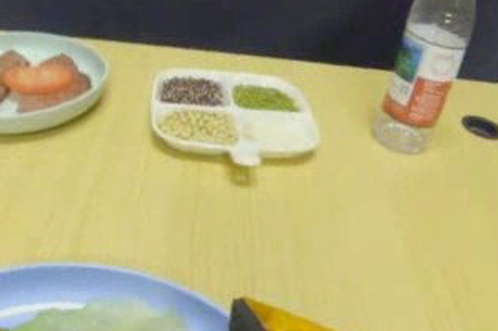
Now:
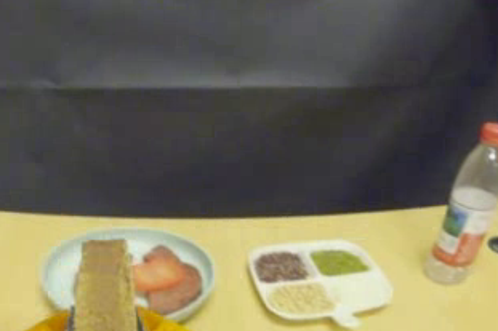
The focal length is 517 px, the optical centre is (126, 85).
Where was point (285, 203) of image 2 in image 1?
[233, 45]
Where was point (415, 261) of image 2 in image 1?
[363, 117]
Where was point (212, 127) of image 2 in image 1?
out of view
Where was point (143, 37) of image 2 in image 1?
out of view
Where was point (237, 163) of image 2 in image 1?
out of view
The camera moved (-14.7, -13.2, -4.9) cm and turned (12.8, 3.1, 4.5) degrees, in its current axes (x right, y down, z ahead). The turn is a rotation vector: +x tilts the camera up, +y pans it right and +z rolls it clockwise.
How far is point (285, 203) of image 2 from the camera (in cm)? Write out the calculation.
In image 1: (233, 45)
Lens distortion: too large to triangulate
Depth ~ 84.6 cm
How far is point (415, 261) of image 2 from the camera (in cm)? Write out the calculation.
In image 1: (363, 117)
Lens distortion: too large to triangulate
Depth ~ 58.1 cm
